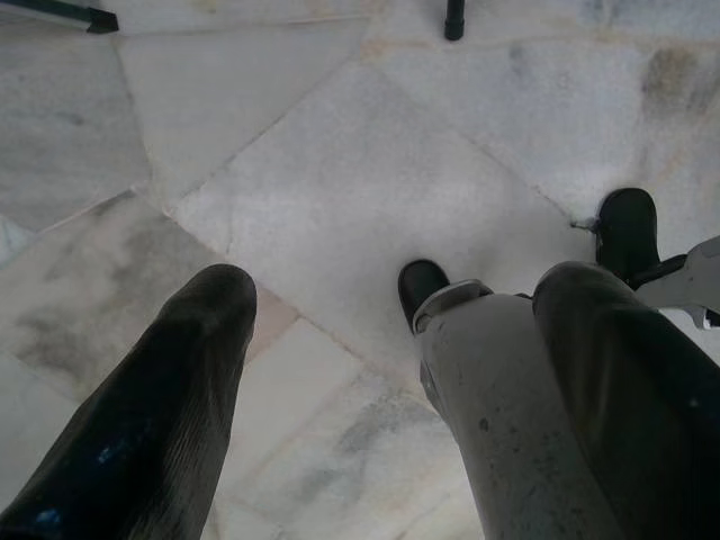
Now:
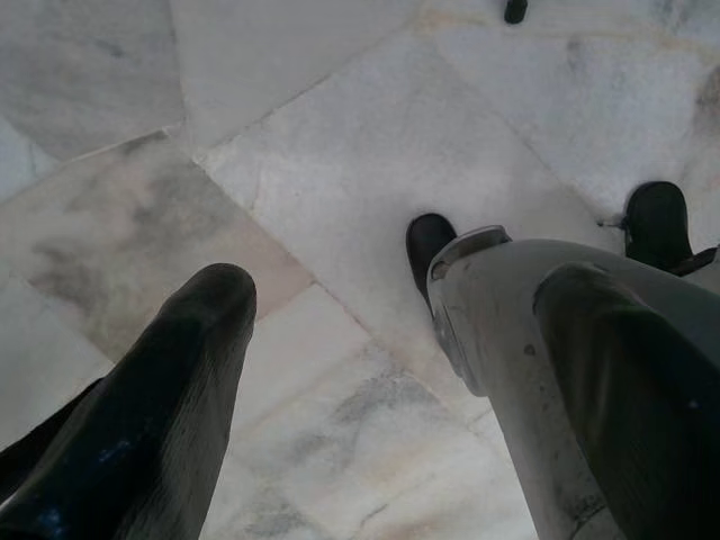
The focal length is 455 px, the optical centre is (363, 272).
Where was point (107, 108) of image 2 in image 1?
[74, 175]
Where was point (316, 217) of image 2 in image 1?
[292, 252]
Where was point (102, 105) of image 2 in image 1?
[70, 172]
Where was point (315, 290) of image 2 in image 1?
[301, 324]
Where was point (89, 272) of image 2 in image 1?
[75, 338]
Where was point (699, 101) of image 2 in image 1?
[644, 89]
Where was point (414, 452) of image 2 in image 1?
[424, 474]
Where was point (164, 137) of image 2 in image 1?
[133, 195]
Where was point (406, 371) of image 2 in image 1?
[403, 393]
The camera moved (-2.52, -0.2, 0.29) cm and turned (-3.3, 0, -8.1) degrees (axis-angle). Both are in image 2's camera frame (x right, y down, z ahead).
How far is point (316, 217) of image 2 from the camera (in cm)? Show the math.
In image 1: (292, 252)
Lens distortion: small
Without the rotation = (292, 252) rotated by (3.3, 0, 8.1) degrees = (297, 216)
Shift in x = 297 − 316 = -19 px
Pixels from centre = 297 − 363 = -66 px
Depth = (focal length × move right − pixels from centre × move ahead) ÷ shift = (455 × (-2.52) − (-66) × 0.29) ÷ (-19) = (-1146.6 − (-19.14)) ÷ (-19) = -1127.46 ÷ (-19) = 59.3 cm
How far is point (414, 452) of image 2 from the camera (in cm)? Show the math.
In image 1: (424, 474)
Lens distortion: small
Without the rotation = (424, 474) rotated by (3.3, 0, 8.1) degrees = (396, 450)
Shift in x = 396 − 414 = -18 px
Pixels from centre = 396 − 363 = 33 px
Depth = (focal length × move right − pixels from centre × move ahead) ÷ shift = (455 × (-2.52) − 33 × 0.29) ÷ (-18) = (-1146.6 − 9.57) ÷ (-18) = -1156.17 ÷ (-18) = 64.2 cm
